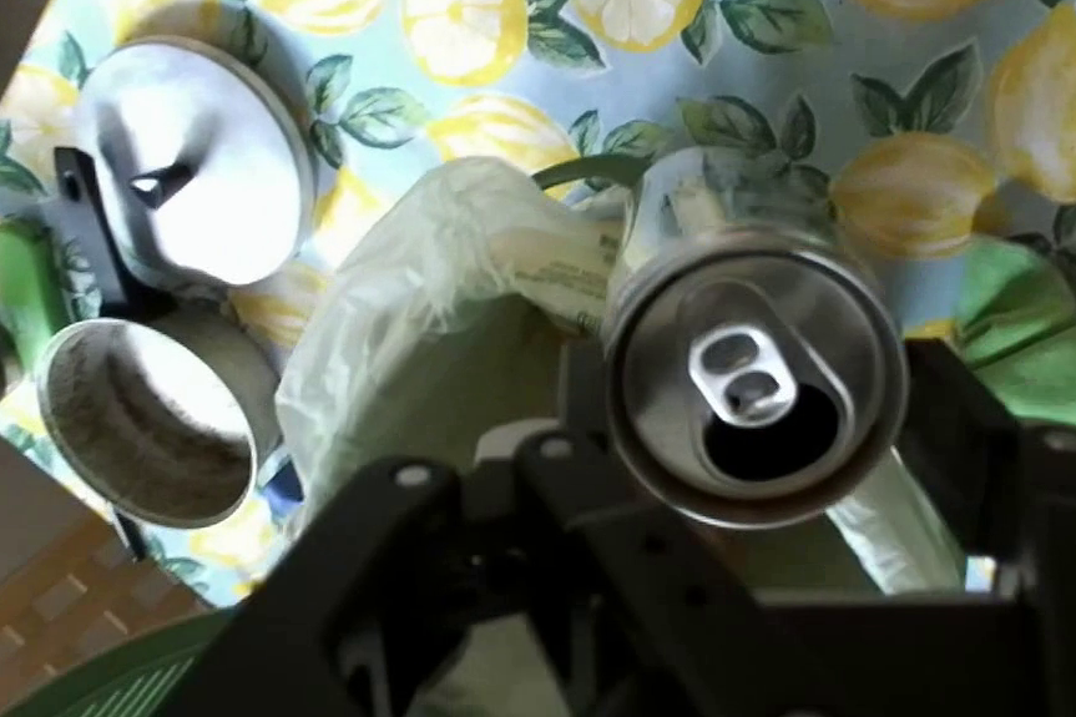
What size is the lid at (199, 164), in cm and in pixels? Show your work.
Actual span ≈ 15.4 cm
Opposite edges: (156, 38), (241, 283)
Apparent span = √((241 − 156)² + (283 − 38)²) = 259 px
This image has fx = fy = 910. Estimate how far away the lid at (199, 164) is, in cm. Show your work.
Depth = focal length × actual span ÷ apparent span = 910 × 15.4 ÷ 259 = 54.1 cm
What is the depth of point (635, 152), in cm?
50.2
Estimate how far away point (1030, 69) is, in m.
0.43
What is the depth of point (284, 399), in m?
0.35
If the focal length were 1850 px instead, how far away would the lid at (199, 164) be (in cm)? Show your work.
Depth = focal length × actual span ÷ apparent span = 1850 × 15.4 ÷ 259 = 110.0 cm
